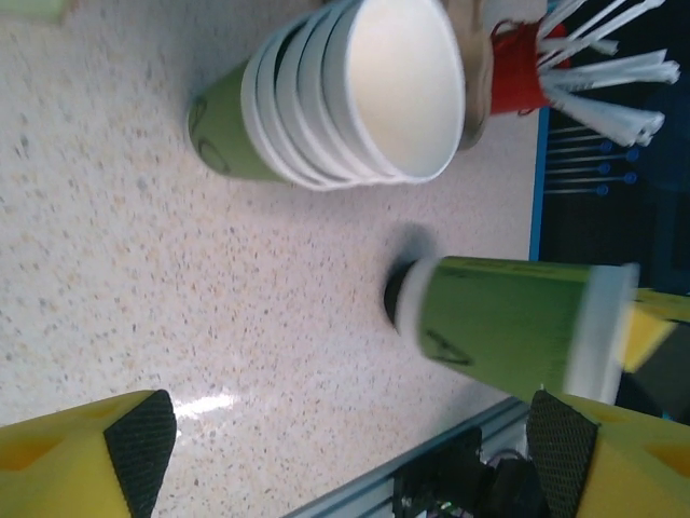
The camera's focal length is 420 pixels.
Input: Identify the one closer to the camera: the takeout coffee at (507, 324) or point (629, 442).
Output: point (629, 442)
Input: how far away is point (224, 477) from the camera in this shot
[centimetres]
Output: 33.2
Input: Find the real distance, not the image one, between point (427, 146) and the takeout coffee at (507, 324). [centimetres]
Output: 9.9
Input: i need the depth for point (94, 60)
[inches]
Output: 9.8
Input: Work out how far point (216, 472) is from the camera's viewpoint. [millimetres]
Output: 326
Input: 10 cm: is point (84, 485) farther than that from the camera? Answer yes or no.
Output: No.
